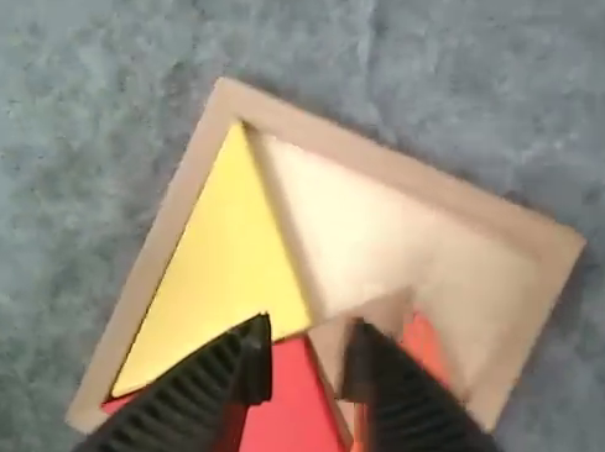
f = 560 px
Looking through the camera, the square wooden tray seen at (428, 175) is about 0.172 m away.
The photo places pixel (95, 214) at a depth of 0.196 m.
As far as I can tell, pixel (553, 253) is 0.164 m from the camera.
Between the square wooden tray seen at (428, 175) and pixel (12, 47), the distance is 0.155 m.
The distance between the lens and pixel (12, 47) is 0.204 m.
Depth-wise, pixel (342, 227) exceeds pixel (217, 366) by 0.073 m.
